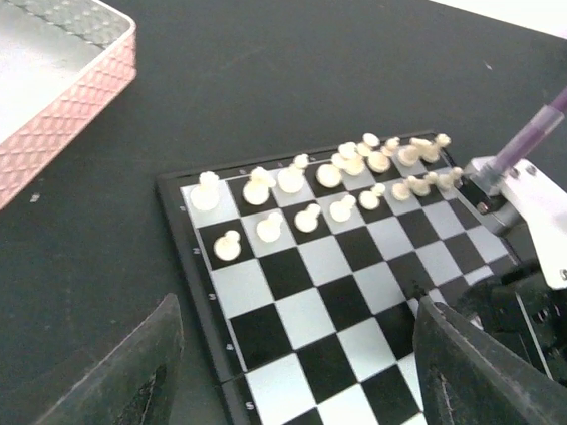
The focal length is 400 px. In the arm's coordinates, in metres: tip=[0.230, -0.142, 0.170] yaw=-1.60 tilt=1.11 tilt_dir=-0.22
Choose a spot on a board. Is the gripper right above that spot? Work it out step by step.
Board: at (306, 319)
Going straight down, the gripper lands at: (198, 406)
Gap right in the picture ~ 0.059 m
Gap up in the picture ~ 0.052 m
Picture right, in the arm's axes = (cos(yaw), sin(yaw)) = (cos(-1.60), sin(-1.60)) = (-0.029, -1.000)
Picture up, in the arm's axes = (-sin(yaw), cos(yaw)) = (1.000, -0.029)
Move = gap right * picture right + gap up * picture up = 0.059 * (-0.029, -1.000) + 0.052 * (1.000, -0.029) = (0.050, -0.061) m
Target = tip + move = (0.230, -0.142) + (0.050, -0.061) = (0.280, -0.203) m
Distance to move = sqrt(0.050**2 + (-0.061)**2) = 0.079 m
Lined up (within 0.02 m)? 0.079 >= 0.02, so no
